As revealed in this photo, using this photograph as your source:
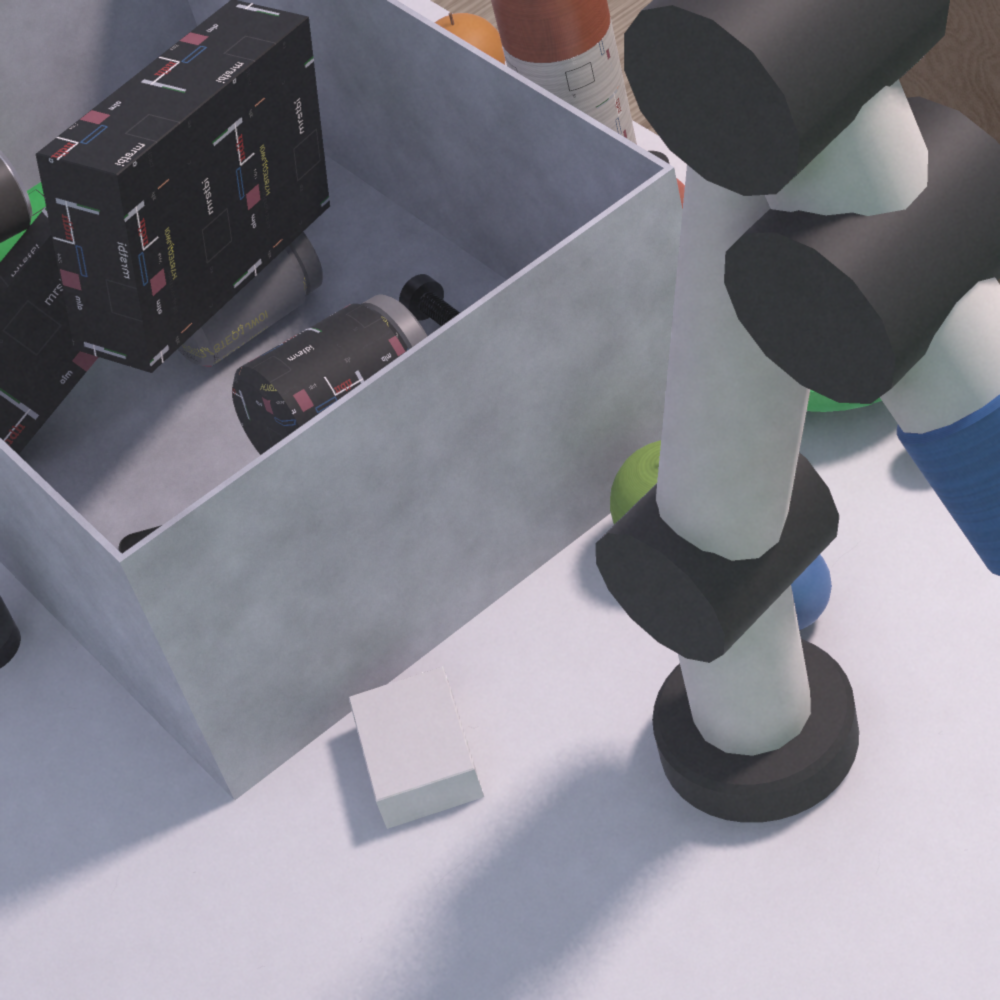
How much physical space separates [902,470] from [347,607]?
36.3cm

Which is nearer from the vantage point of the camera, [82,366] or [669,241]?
[669,241]

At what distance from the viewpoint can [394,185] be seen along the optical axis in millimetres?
1776

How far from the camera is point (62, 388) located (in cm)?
166.1

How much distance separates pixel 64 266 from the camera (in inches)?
60.35

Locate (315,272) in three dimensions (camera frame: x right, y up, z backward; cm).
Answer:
(-12.9, 15.9, -170.4)

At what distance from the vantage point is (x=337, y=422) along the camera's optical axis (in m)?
1.348

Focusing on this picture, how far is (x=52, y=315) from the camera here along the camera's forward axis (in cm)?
163.8

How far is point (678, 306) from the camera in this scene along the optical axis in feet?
3.589

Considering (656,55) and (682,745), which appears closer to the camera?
(656,55)

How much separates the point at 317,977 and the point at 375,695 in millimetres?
177

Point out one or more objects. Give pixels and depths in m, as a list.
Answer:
- box (415, 747): 1.416 m

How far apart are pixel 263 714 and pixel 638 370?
1.019 ft

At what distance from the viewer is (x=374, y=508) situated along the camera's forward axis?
4.603ft

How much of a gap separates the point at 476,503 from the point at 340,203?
42.7 cm

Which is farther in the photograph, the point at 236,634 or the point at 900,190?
the point at 236,634

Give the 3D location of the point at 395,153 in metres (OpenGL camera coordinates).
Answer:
(-0.075, 0.247, -1.738)

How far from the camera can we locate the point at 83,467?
1.672 metres
